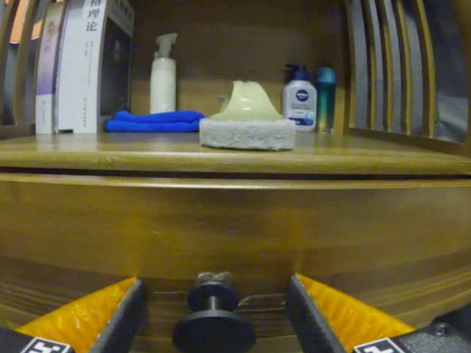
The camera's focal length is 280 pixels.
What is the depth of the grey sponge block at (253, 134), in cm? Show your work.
Real span ≈ 6.6 cm
Endpoints: (199, 134), (294, 135)
Span in pixels = √((294 - 199)² + (135 - 134)²) = 95 px
Depth = focal length × real span / span in pixels = 280 × 6.6 / 95 = 19.5 cm
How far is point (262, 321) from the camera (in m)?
0.154
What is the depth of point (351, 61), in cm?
45.5
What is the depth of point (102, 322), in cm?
9.4
